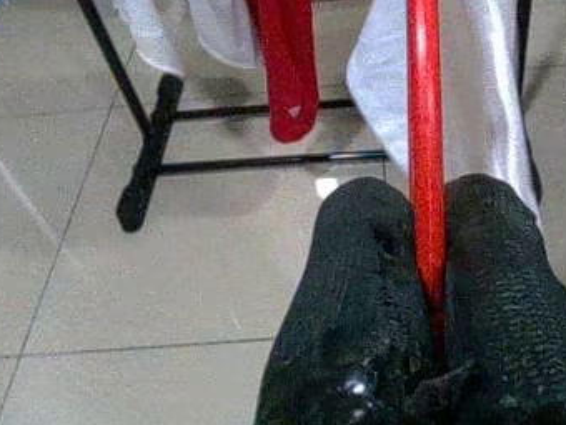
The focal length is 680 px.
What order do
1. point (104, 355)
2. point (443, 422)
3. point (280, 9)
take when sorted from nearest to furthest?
point (443, 422)
point (280, 9)
point (104, 355)

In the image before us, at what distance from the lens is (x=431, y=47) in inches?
3.42

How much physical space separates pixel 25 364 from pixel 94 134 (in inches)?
17.89

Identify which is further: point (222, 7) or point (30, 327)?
point (30, 327)

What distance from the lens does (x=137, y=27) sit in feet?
2.999

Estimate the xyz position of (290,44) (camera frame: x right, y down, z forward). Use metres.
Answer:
(0.010, -0.219, 0.852)

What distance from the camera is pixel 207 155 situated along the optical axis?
1.212m

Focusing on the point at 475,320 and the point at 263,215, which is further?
the point at 263,215

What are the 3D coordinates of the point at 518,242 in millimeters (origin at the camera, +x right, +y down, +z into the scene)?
(27, 3, 73)

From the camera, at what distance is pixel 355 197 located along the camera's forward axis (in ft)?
0.281

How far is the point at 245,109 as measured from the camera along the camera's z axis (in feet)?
4.100

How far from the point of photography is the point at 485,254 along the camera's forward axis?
71 mm

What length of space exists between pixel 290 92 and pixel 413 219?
2.717ft

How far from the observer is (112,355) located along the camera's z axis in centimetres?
100.8

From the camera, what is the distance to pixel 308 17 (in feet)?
2.760

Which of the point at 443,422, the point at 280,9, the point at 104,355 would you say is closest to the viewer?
the point at 443,422

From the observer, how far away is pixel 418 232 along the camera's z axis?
0.259 feet

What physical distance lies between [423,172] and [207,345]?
3.034 feet

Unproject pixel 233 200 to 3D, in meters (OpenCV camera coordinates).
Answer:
(-0.078, -0.022, 1.133)

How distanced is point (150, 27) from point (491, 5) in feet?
2.766

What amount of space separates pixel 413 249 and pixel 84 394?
980 millimetres

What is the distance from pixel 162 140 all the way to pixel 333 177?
32.8 centimetres

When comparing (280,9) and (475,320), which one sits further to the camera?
(280,9)
